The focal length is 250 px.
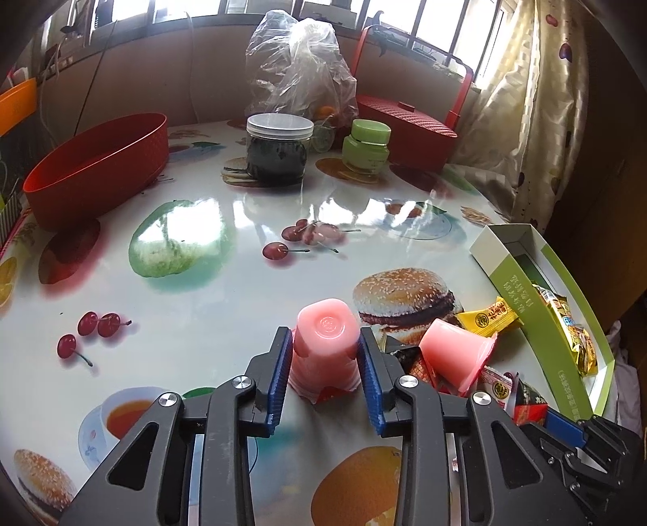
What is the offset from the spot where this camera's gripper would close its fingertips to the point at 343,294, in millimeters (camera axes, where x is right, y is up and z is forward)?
(15, 19, 36)

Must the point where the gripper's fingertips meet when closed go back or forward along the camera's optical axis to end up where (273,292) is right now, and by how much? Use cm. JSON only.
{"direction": "forward", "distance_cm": 2.6}

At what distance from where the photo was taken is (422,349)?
0.130 m

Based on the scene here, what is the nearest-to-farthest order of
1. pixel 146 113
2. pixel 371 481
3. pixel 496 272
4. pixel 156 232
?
pixel 371 481, pixel 156 232, pixel 496 272, pixel 146 113

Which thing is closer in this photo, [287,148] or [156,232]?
[156,232]

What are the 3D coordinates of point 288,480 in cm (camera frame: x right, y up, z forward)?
(-1.6, -10.0, 8.6)

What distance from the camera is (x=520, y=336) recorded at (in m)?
0.168

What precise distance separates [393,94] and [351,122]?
0.852ft

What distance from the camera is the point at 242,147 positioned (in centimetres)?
29.5

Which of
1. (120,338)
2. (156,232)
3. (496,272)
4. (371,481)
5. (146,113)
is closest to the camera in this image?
(371,481)

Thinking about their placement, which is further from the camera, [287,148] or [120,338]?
[287,148]

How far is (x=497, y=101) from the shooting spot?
45.9cm

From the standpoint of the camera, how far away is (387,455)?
0.101m

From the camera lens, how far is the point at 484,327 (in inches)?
5.95

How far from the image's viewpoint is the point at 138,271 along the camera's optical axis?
0.469ft

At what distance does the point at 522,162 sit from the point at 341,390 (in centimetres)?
71.4

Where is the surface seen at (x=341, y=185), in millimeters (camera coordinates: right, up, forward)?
(22, 95, 264)

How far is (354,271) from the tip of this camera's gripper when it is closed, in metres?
0.067

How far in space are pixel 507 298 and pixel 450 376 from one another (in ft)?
0.437

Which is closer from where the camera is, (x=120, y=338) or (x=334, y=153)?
(x=120, y=338)

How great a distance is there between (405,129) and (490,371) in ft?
1.094

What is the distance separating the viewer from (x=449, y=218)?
0.271 m

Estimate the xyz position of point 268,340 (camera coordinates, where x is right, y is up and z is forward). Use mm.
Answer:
(-30, -39, 135)

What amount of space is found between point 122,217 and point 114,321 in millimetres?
113

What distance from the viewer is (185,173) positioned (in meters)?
0.233

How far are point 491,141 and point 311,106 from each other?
0.608 metres

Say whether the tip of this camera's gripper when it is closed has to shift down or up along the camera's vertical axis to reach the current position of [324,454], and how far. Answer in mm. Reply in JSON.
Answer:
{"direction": "down", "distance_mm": 56}
